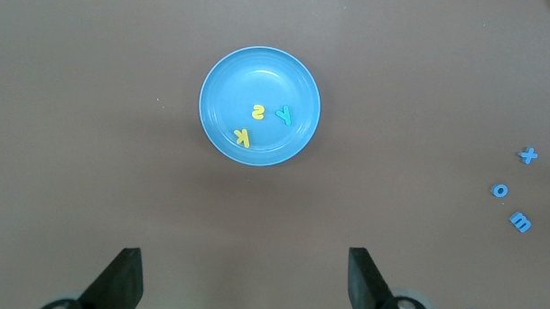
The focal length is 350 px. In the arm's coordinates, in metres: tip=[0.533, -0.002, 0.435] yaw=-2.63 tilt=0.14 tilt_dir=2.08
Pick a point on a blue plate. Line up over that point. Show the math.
Blue plate: pixel (260, 96)
Going straight down, the gripper lands at: (262, 102)
Gap right in the image ≈ -0.003 m
Gap up in the image ≈ 0.011 m
Image right, in the arm's axes = (cos(yaw), sin(yaw)) = (cos(-2.63), sin(-2.63)) = (-0.872, -0.490)
Image up, in the arm's axes = (-sin(yaw), cos(yaw)) = (0.490, -0.872)
Move = gap right × image right + gap up × image up = -0.003 × (-0.872, -0.490) + 0.011 × (0.490, -0.872) = (0.008, -0.008) m
Goal = tip + move = (0.533, -0.002) + (0.008, -0.008) = (0.541, -0.010) m
Length of the move = √(0.008² + (-0.008)²) = 0.011 m
Lined up to begin with (within 0.02 m)? 0.011 < 0.02, so yes
